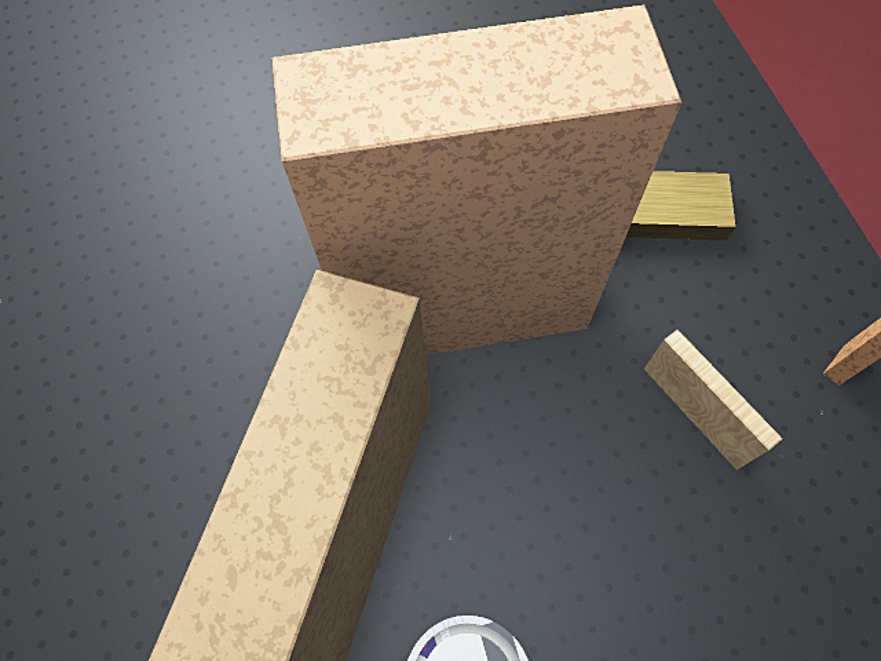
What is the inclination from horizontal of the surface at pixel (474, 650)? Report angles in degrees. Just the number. 0
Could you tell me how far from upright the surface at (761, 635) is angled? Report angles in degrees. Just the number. 90
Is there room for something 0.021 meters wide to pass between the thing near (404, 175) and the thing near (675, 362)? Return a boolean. True
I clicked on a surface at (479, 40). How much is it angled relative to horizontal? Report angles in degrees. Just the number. 0
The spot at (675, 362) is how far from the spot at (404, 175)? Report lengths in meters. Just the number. 0.171
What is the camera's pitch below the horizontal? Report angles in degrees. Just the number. 67
